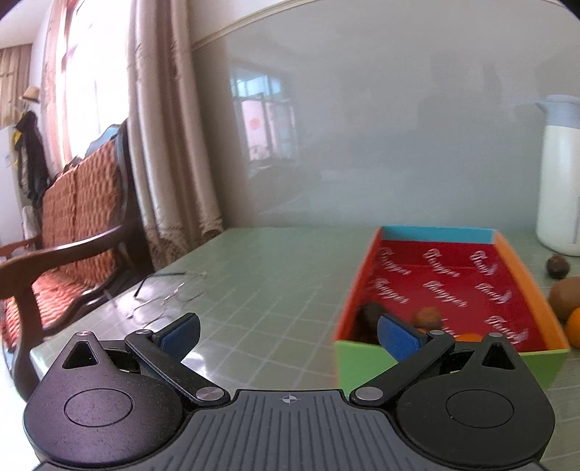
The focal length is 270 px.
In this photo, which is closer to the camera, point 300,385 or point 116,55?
point 300,385

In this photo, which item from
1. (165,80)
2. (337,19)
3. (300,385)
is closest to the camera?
(300,385)

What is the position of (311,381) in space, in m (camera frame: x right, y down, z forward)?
(0.017, 0.106, 0.202)

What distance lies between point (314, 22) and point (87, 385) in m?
0.666

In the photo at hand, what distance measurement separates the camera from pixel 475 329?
211mm

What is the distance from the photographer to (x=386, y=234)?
13.99 inches

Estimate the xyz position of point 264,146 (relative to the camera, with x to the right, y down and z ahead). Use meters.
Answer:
(-0.061, -0.247, 0.605)

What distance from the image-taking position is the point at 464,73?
1.151 ft

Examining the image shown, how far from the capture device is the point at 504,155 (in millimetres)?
374

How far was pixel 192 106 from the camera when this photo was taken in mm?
578

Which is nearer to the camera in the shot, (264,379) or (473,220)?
(264,379)

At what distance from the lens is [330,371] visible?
0.687 feet

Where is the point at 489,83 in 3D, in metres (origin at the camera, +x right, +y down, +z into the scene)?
(0.377, -0.317, 0.333)

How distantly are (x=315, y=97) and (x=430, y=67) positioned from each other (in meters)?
0.252

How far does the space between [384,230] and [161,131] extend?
1.857 ft

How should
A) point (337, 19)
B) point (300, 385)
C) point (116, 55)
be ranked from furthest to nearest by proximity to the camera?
point (116, 55) → point (337, 19) → point (300, 385)

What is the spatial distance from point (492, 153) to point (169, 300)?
61.5 cm

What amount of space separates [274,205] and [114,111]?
994 millimetres

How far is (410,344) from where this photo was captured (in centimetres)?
10.0

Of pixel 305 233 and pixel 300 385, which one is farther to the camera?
pixel 305 233

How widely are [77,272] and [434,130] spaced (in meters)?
1.411

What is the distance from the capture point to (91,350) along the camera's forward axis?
70mm

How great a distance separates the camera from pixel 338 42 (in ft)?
1.426
